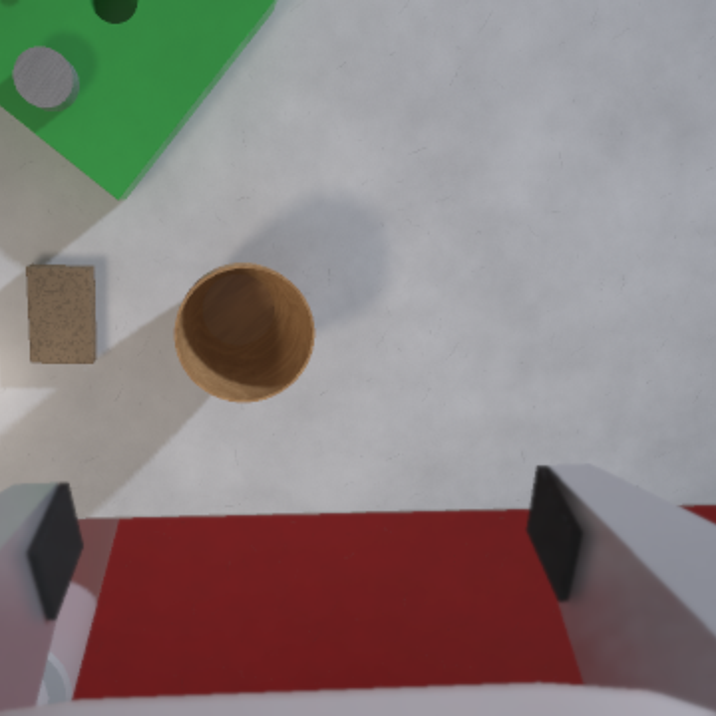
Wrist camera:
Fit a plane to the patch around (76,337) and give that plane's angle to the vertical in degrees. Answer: 90 degrees
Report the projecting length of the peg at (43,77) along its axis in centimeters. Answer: 2 centimeters
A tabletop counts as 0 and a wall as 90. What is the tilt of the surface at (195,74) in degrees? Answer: 1 degree
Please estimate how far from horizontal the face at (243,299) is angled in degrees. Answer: 0 degrees
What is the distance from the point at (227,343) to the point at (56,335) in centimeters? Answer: 10 centimeters
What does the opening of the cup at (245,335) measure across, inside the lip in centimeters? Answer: 7 centimeters
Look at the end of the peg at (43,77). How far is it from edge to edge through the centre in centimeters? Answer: 3 centimeters
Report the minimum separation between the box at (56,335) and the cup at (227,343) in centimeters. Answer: 6 centimeters
